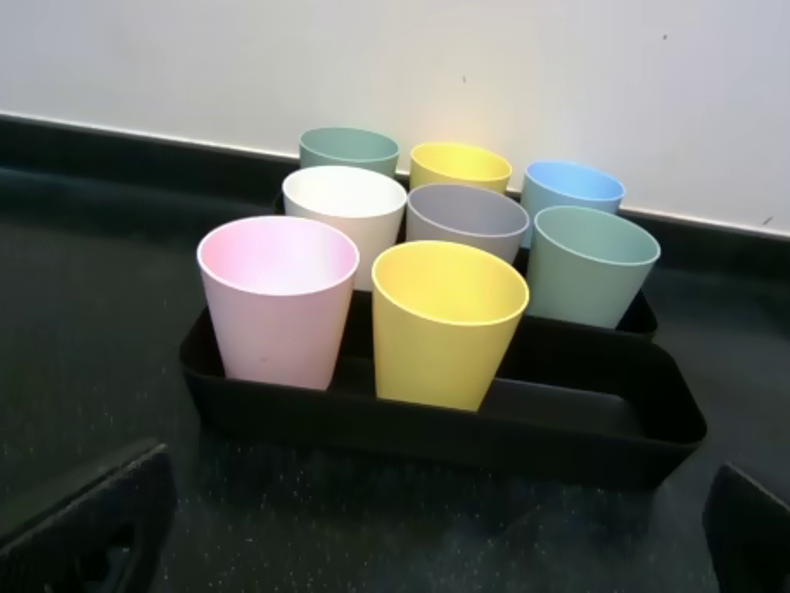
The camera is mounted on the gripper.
- Measured against the yellow cup near (452, 294), does the pink cup near (279, 260) sit left or right in the frame?
= left
- Based on the photo, is the sage-green cup near (593, 287) too wide to grip with fingers that open to 4.4 cm?
= yes
- Across the image, toward the black tray near (605, 408), which way does the pink cup near (279, 260) need to go? Left or right?
= right
- In the photo, is the yellow cup near (452, 294) right or left of the sage-green cup near (593, 287)?
= left
- Is the yellow cup near (452, 294) narrow enough relative to a 10 cm gripper opening?
= yes
- Can you confirm whether the pink cup near (279, 260) is narrower than 3 cm?
= no
